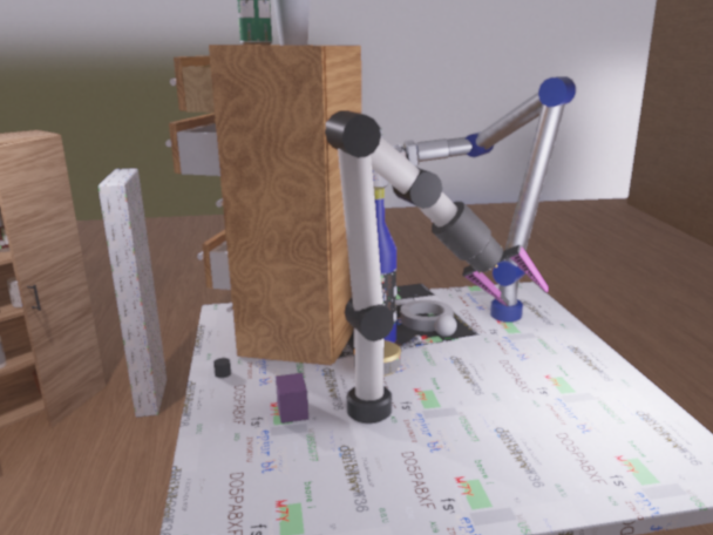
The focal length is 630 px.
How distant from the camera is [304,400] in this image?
95.9cm

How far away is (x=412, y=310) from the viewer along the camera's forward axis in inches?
52.44

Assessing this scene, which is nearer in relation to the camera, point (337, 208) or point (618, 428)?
point (618, 428)

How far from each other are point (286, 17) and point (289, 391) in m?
0.622

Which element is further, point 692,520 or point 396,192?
point 396,192

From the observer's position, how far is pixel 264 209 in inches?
41.78

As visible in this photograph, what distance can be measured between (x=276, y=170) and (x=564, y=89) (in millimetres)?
528

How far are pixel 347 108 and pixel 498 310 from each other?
518 mm

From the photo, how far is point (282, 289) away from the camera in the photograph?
1103 millimetres

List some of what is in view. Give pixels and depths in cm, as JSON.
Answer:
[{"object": "ball", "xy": [445, 325], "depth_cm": 121.5}, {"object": "cup", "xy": [292, 11], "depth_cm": 107.2}]

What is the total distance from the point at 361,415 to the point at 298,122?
0.467m

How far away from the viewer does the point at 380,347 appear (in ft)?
3.075

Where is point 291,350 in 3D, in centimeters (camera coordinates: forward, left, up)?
(114.0, 11.8, -15.0)

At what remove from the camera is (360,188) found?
0.841 meters

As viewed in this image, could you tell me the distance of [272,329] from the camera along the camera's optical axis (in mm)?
1134

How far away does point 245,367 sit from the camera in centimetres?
113.6

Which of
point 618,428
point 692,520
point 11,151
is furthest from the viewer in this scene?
point 11,151

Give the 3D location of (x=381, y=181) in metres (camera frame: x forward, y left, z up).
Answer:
(1.412, -0.057, 0.193)
